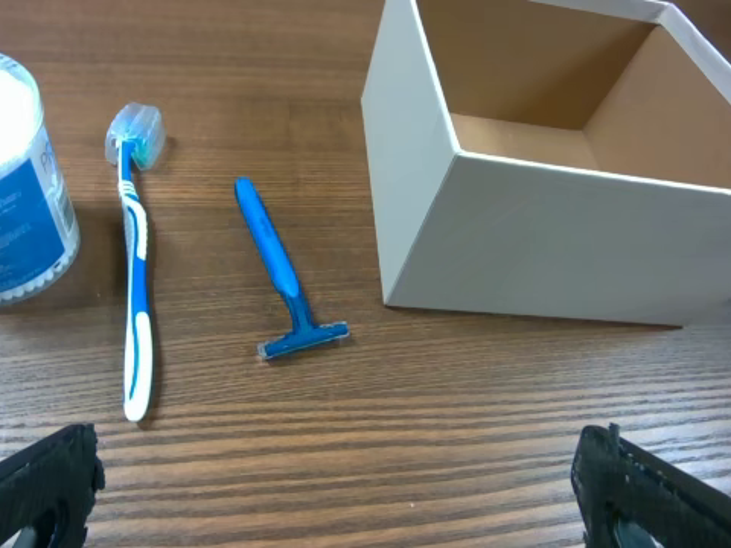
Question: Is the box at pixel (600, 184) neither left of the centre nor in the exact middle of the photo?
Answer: Yes.

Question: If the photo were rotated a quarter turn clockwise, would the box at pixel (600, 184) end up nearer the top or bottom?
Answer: Bottom.

